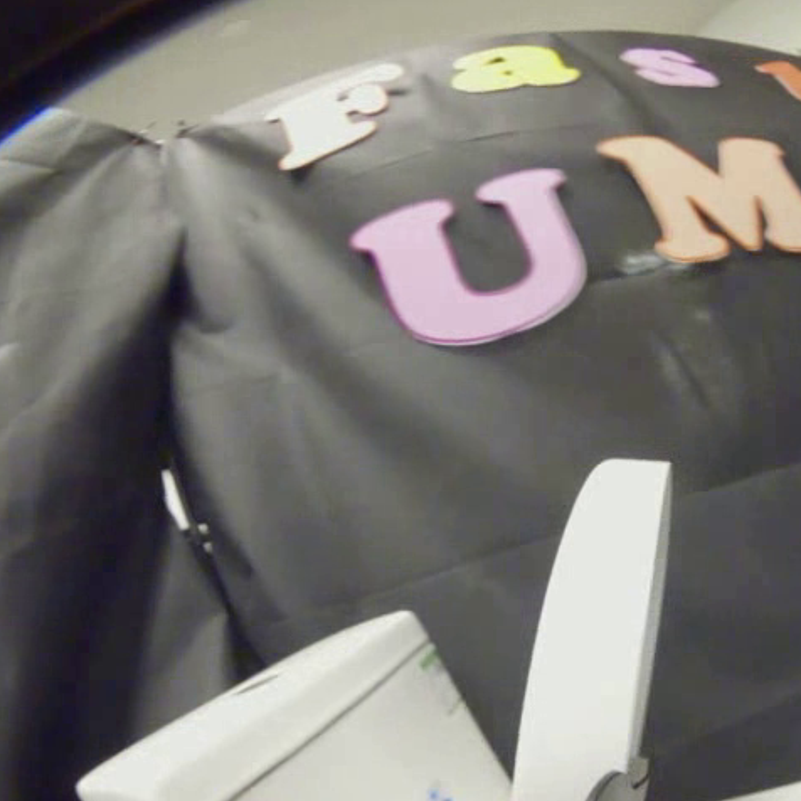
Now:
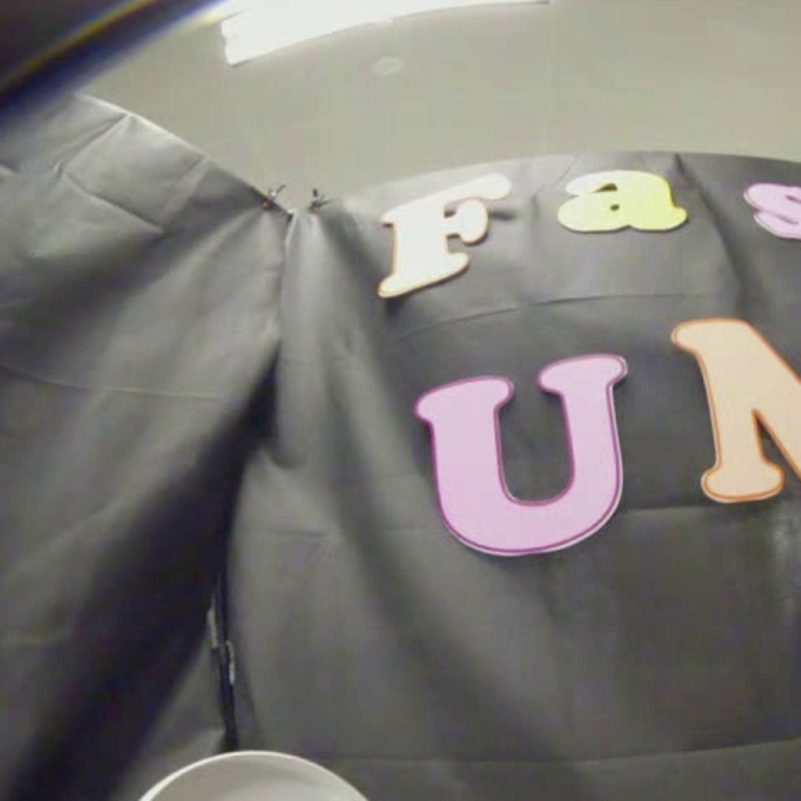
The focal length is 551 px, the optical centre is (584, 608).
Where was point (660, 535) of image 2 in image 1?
[625, 302]
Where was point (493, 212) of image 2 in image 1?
[389, 90]
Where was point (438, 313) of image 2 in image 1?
[352, 168]
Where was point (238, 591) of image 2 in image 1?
[195, 453]
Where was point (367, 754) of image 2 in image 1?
[389, 583]
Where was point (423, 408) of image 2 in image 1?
[358, 240]
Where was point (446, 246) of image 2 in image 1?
[348, 120]
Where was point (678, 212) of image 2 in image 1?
[571, 71]
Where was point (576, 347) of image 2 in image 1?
[506, 167]
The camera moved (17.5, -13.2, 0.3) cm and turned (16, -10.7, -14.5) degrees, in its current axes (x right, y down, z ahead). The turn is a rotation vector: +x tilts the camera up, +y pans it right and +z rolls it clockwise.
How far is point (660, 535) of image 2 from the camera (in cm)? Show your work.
In image 1: (625, 302)
Lens distortion: too large to triangulate
Depth by eye ≈ 70.2 cm
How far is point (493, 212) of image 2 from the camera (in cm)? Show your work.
In image 1: (389, 90)
Lens distortion: too large to triangulate
Depth by eye ≈ 75.1 cm
